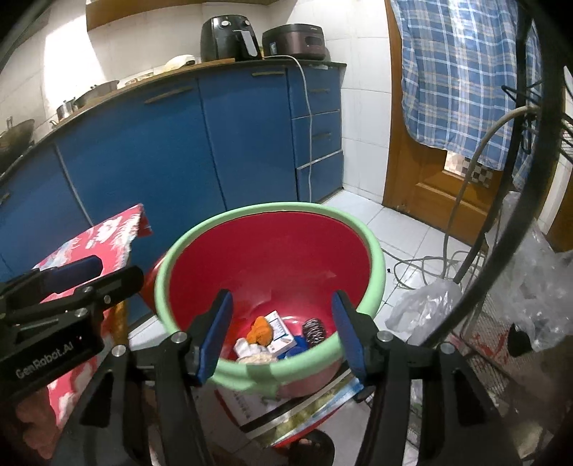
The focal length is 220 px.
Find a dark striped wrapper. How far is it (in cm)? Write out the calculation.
Pixel: (313, 330)
Endpoints: (303, 337), (324, 326)
Span in the image = sqrt((324 - 303)^2 + (337 - 326)^2) = 24 px
True span ≈ 4.2 cm
Depth = focal length * true span / span in the image = 220 * 4.2 / 24 = 38.5 cm
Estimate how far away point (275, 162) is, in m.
0.879
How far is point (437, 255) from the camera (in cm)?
84.3
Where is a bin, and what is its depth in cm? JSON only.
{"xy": [265, 251], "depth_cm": 34.9}
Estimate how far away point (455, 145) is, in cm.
64.6
